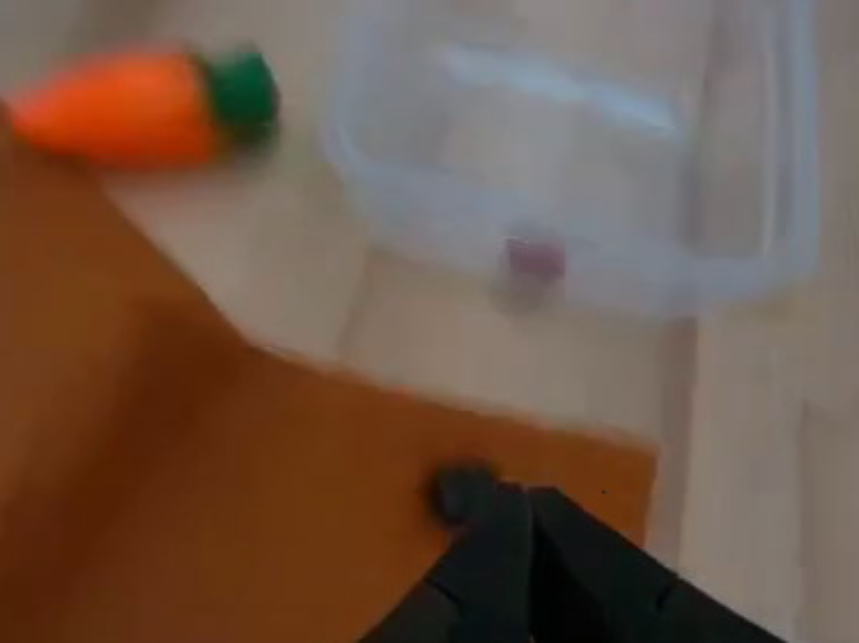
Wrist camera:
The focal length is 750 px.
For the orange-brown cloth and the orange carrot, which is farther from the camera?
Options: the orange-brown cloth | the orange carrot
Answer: the orange carrot
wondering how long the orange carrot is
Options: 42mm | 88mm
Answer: 88mm
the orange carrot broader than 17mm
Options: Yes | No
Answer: Yes
